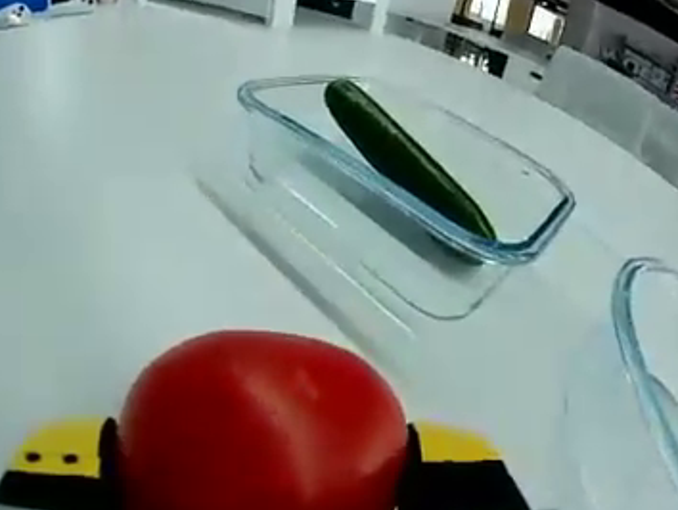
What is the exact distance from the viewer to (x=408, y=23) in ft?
7.954

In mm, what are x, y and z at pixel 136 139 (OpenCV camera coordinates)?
(-149, -87, 266)

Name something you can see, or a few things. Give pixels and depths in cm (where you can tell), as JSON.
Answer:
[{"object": "white table", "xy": [46, 250], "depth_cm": 16.2}, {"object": "rectangular glass container", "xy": [286, 183]}, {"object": "red tomato", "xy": [257, 470], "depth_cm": 6.4}]

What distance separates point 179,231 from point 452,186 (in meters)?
0.154

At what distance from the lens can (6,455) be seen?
0.088m

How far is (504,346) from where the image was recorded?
19.1cm

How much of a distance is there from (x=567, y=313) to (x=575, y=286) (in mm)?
37

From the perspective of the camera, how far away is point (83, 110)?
0.288 m

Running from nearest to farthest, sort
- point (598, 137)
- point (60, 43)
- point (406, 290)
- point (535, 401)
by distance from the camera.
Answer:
1. point (535, 401)
2. point (406, 290)
3. point (60, 43)
4. point (598, 137)

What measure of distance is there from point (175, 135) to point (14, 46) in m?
0.507

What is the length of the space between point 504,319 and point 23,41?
802 mm

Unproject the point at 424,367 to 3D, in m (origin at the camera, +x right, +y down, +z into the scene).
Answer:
(0.038, 0.049, 0.170)

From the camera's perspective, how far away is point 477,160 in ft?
0.871

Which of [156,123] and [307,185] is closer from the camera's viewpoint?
[307,185]

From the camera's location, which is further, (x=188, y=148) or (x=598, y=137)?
(x=598, y=137)

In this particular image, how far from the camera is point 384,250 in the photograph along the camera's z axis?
0.228 meters

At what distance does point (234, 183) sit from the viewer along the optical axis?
246 millimetres

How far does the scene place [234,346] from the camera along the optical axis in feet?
0.277
